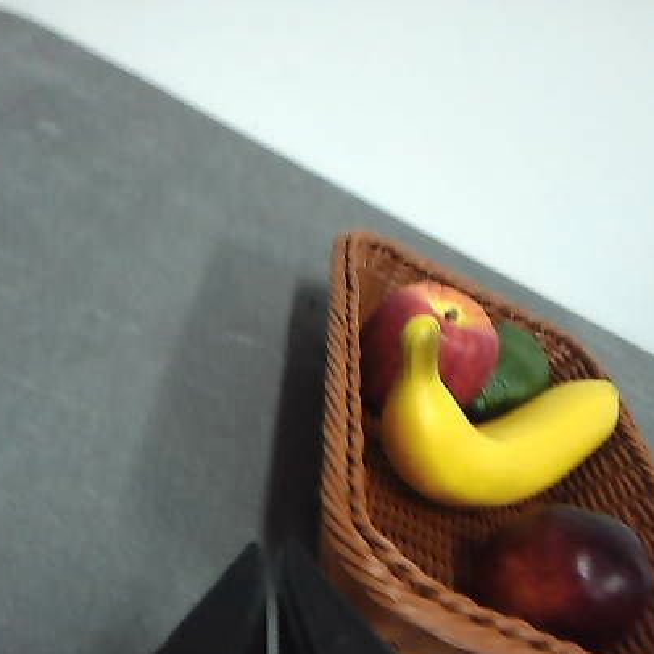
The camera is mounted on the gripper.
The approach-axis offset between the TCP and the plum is 131 millimetres.
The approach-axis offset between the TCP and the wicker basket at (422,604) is 82 millimetres.
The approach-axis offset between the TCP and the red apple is 250 millimetres.
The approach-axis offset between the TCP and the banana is 194 millimetres.
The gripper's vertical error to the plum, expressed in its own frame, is 92 millimetres down.
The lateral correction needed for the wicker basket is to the right.
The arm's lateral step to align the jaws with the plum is 110 millimetres right.
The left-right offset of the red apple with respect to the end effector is 91 millimetres right.
